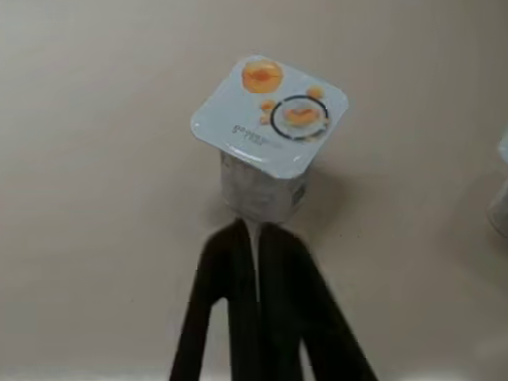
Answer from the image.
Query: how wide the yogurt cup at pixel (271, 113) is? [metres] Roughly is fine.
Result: About 0.06 m.
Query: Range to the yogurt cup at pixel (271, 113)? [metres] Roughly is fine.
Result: About 0.32 m.
